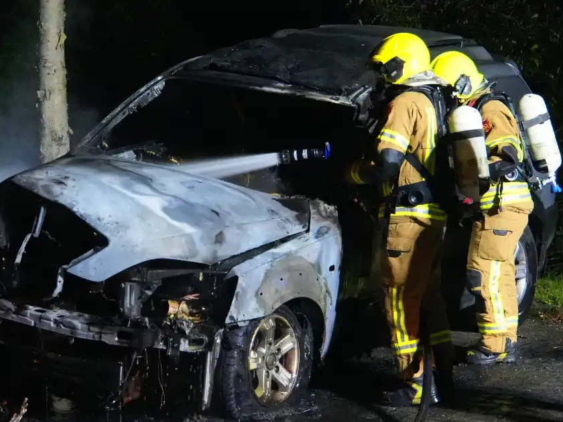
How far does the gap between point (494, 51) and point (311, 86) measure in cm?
767

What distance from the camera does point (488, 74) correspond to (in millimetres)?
11974

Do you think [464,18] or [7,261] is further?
[464,18]

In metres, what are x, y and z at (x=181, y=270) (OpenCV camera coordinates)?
(-0.45, 0.27, 8.29)

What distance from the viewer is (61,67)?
13540 mm

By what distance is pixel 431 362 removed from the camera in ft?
30.3

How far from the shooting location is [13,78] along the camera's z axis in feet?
67.3

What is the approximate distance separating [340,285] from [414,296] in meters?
0.40

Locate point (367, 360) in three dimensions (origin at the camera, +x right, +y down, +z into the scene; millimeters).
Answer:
(522, 908, 11071)

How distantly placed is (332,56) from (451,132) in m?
1.74

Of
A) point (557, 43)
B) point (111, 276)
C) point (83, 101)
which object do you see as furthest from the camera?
point (83, 101)

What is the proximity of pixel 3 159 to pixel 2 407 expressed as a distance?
1199 cm

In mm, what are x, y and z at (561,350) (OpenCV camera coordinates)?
(1785, 892, 11667)

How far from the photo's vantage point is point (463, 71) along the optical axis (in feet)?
33.3

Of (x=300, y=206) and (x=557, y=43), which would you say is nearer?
(x=300, y=206)

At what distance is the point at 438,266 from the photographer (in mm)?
9935

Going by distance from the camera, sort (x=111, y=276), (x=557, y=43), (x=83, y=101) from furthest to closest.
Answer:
1. (x=83, y=101)
2. (x=557, y=43)
3. (x=111, y=276)

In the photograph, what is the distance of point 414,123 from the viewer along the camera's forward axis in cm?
935

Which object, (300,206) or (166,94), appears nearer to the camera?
(300,206)

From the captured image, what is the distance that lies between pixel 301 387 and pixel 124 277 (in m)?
1.45

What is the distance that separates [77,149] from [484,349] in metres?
2.73

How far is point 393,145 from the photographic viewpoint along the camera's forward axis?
30.2ft

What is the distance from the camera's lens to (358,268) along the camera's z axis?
9921 millimetres
